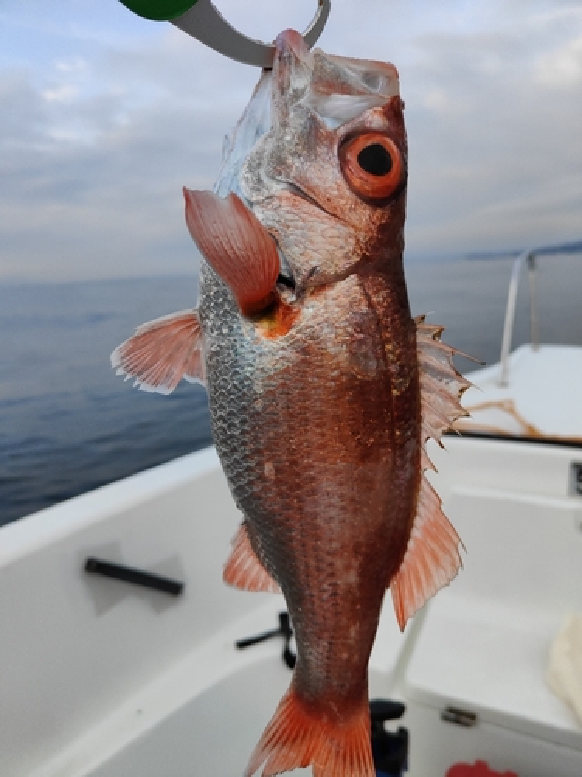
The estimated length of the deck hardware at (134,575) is 0.14 m.
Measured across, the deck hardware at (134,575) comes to 0.02 m.
